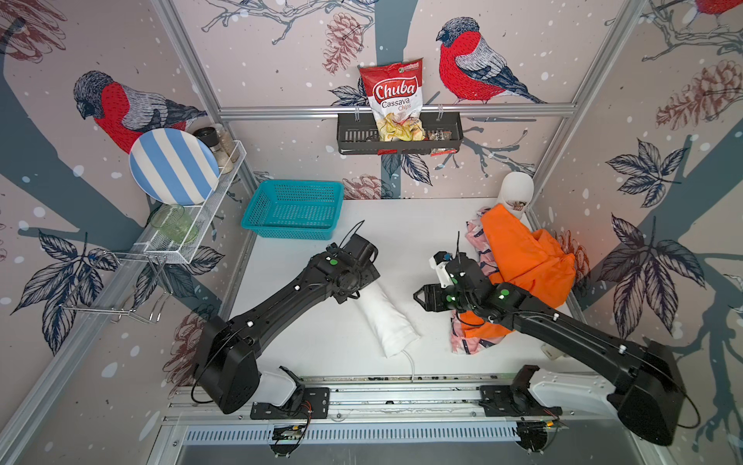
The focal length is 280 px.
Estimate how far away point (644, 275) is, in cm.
73.8
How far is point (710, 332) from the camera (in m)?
0.593
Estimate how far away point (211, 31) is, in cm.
78.6
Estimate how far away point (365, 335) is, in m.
0.866
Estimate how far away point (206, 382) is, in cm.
43.5
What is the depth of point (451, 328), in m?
0.870
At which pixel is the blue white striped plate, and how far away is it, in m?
(177, 167), 0.745 m
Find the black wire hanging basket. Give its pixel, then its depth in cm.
(358, 133), 95.9 cm
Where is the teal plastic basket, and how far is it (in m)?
(305, 210), 1.214 m
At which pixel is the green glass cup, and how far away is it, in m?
(172, 221), 0.718 m
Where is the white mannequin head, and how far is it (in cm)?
(517, 189), 112.3 cm
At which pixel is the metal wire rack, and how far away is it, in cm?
(137, 284), 67.1 cm
